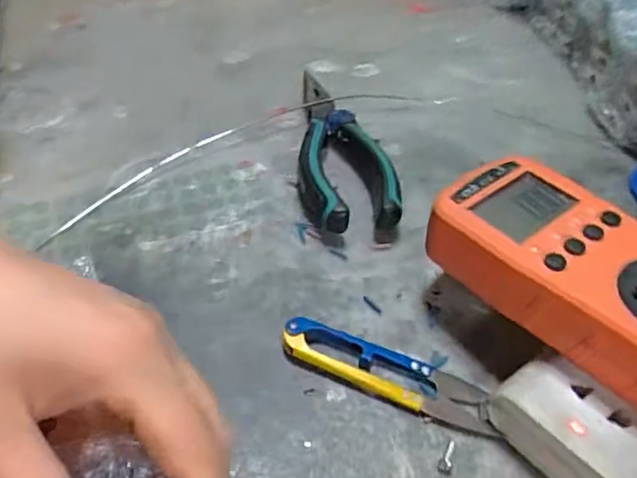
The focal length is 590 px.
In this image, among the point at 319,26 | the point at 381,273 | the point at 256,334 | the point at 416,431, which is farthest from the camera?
the point at 319,26

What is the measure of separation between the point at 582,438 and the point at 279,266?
157mm

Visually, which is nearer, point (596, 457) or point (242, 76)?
point (596, 457)

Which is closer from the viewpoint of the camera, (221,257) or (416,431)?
(416,431)

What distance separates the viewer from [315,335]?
0.268 meters

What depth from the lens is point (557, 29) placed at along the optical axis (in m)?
0.485

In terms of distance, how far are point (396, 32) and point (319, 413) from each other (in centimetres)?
34.7

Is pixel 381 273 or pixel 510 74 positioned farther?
pixel 510 74

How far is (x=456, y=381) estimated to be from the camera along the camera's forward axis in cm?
26.5

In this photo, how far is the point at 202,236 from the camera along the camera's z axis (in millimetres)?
317

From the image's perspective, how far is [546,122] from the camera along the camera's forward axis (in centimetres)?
41.8

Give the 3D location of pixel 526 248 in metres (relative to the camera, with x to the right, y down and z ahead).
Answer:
(0.086, 0.004, 0.241)

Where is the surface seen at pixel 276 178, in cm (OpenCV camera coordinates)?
(-2.5, -3.6, 34.9)

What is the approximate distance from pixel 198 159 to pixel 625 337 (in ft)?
0.823

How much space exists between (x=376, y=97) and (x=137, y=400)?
29.9 cm

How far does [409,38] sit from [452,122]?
0.113m

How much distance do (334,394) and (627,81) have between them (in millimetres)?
291

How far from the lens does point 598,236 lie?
0.248 meters

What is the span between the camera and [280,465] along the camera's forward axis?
236 millimetres

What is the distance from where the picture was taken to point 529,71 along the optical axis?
455 millimetres

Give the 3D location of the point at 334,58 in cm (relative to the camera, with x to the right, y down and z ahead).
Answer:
(1.2, -13.8, 45.0)

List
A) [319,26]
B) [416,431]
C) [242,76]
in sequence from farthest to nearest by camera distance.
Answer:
[319,26] → [242,76] → [416,431]

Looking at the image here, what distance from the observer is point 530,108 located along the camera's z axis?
1.387ft
